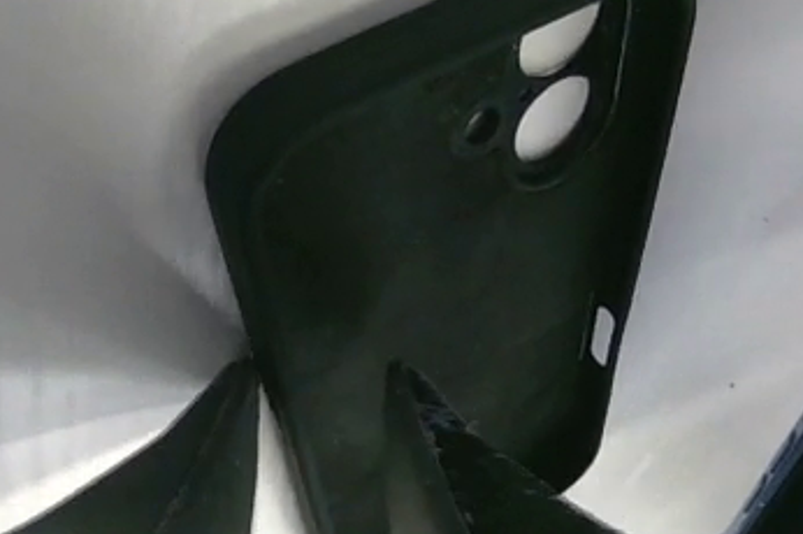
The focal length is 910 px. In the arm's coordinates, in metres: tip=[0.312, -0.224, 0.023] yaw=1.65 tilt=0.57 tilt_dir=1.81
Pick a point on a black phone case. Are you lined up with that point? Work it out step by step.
Black phone case: at (388, 233)
Where the gripper would land: (315, 374)
Gap right in the picture ≈ 0.013 m
Gap up in the picture ≈ 0.025 m
Picture right, in the arm's axes = (cos(yaw), sin(yaw)) = (cos(1.65), sin(1.65)) = (-0.079, 0.997)
Picture up, in the arm's axes = (-sin(yaw), cos(yaw)) = (-0.997, -0.079)
Move = gap right * picture right + gap up * picture up = 0.013 * (-0.079, 0.997) + 0.025 * (-0.997, -0.079) = (-0.026, 0.011) m
Goal = tip + move = (0.312, -0.224) + (-0.026, 0.011) = (0.286, -0.213) m
Length of the move = sqrt((-0.026)^2 + 0.011^2) = 0.028 m
Lined up (within 0.02 m)? 0.028 >= 0.02, so no
